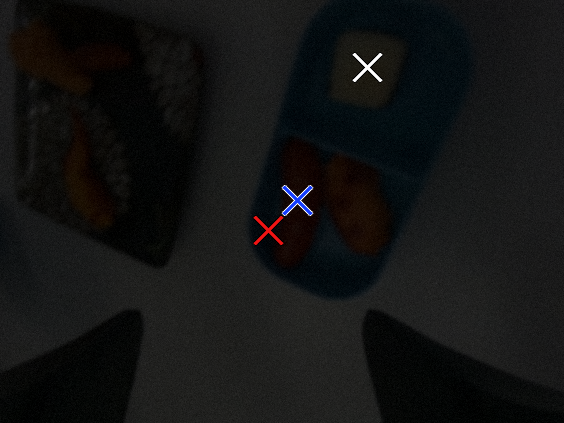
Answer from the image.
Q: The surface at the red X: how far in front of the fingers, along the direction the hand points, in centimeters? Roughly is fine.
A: 14 centimetres
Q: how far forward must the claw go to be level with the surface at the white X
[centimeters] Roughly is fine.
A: 17 centimetres
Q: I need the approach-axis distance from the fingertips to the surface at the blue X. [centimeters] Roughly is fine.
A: 14 centimetres
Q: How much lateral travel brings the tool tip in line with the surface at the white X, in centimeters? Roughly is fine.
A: 7 centimetres right
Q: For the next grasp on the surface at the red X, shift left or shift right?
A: right
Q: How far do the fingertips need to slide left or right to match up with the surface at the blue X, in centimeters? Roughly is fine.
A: 3 centimetres right
